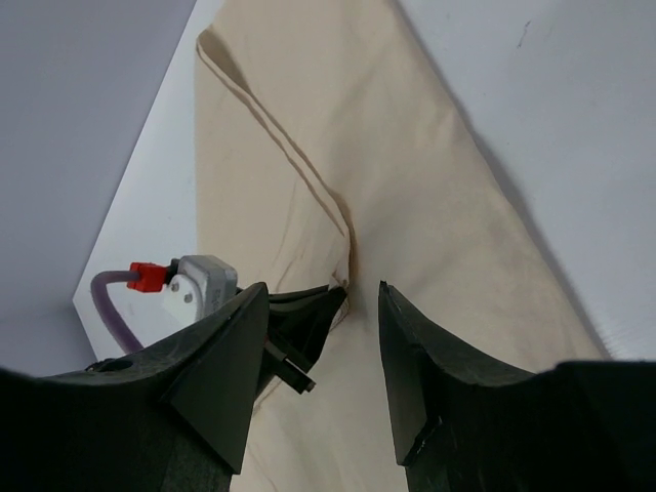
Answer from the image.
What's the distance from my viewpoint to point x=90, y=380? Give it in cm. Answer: around 6.3 centimetres
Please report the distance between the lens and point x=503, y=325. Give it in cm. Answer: around 32.8 centimetres
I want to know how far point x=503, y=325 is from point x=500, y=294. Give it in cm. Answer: around 2.6 centimetres
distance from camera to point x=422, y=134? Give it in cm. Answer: around 34.8 centimetres
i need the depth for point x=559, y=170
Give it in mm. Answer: around 288 millimetres
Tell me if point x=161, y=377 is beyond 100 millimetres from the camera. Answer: nope
